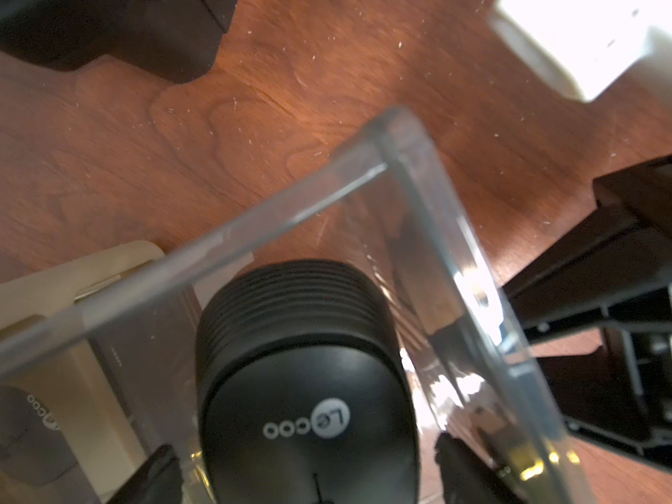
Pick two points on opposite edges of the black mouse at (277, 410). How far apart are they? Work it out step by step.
Physical size ≈ 5.3 cm
Edge pixels: (199, 414), (411, 404)
Apparent size = √((411 − 199)² + (414 − 404)²) = 212 px
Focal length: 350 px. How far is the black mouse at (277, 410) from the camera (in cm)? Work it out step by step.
Depth = focal length × physical size / apparent size = 350 × 5.3 / 212 = 8.8 cm
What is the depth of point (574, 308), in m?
0.098
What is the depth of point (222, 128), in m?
0.183
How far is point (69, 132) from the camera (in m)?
0.186
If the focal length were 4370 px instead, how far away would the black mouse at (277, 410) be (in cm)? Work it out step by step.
Depth = focal length × physical size / apparent size = 4370 × 5.3 / 212 = 109.2 cm
